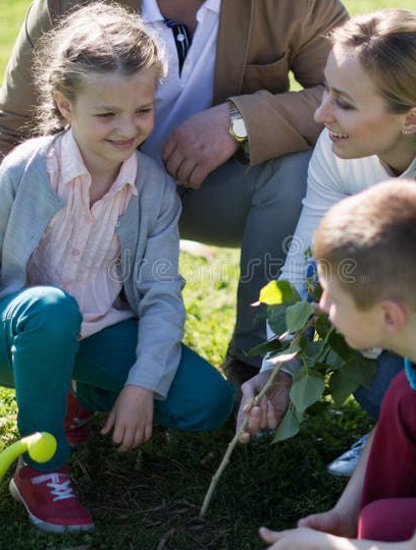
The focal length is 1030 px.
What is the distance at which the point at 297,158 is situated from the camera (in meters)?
3.44

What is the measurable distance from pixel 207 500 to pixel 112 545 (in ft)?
0.94

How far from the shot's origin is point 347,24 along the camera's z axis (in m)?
2.88

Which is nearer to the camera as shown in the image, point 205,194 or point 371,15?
point 371,15

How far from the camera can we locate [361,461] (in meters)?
2.57

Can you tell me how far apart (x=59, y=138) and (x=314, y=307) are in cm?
94

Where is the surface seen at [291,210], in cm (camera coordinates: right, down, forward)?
(28, -22, 341)

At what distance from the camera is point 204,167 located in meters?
3.36

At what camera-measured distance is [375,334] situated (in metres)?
2.20

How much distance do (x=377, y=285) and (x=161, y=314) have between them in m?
1.05

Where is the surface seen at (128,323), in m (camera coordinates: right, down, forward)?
(-0.24, 0.15, 3.16)

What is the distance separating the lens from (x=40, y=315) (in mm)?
2806

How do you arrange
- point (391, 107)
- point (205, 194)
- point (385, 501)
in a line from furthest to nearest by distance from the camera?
point (205, 194) > point (391, 107) > point (385, 501)

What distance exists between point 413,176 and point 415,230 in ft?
2.76

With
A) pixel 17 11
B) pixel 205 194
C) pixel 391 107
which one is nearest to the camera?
pixel 391 107

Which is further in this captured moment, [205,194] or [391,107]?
[205,194]

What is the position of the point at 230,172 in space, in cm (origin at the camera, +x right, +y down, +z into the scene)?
(8, -35, 351)

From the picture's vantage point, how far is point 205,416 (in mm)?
3130

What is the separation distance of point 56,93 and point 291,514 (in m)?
1.40

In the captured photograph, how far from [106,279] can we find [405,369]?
1.01 m

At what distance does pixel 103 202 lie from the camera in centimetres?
302

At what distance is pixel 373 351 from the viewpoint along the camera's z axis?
112 inches

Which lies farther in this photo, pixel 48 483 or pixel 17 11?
pixel 17 11
